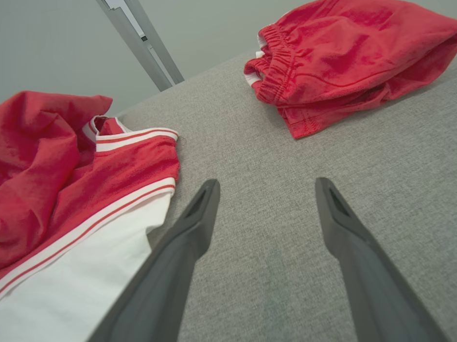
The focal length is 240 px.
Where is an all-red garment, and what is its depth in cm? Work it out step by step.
Pixel: (359, 47)
Edge pixels: (256, 91), (439, 14)
Size in pixels = sqrt((439 - 256)^2 + (91 - 14)^2) = 199 px
True size ≈ 14.8 cm
Distance from the camera = focal length * true size / size in pixels = 240 * 14.8 / 199 = 17.8 cm
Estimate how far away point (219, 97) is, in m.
0.283
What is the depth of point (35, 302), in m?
0.163
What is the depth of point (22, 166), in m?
0.199
